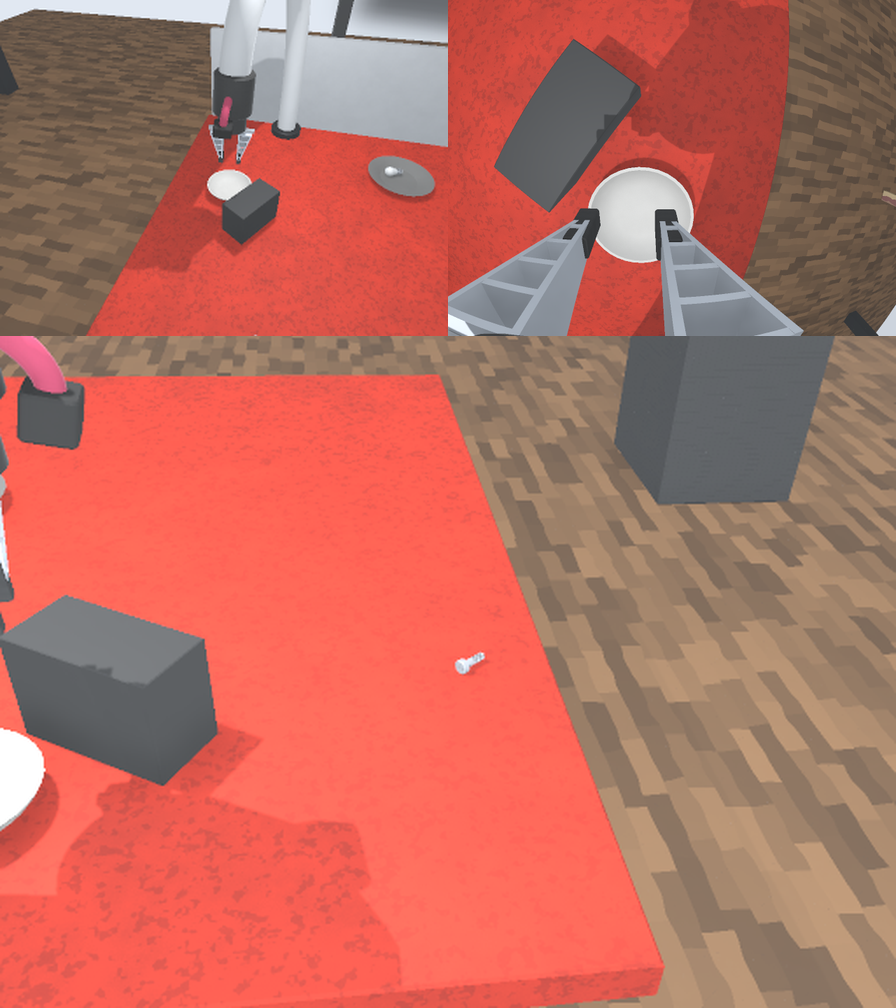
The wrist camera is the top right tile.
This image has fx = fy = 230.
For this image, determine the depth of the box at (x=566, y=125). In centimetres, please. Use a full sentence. From where the picture was taken, the box at (x=566, y=125) is about 14.4 centimetres away.
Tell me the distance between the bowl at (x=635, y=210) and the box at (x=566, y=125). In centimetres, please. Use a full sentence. The bowl at (x=635, y=210) and the box at (x=566, y=125) are 13.0 centimetres apart.
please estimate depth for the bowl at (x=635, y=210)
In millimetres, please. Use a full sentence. The depth of the bowl at (x=635, y=210) is 245 millimetres.
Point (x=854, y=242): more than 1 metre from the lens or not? Yes
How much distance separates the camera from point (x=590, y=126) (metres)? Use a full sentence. Seen from the camera, point (x=590, y=126) lies at a depth of 0.146 metres.
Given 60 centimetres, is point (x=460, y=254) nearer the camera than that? Yes
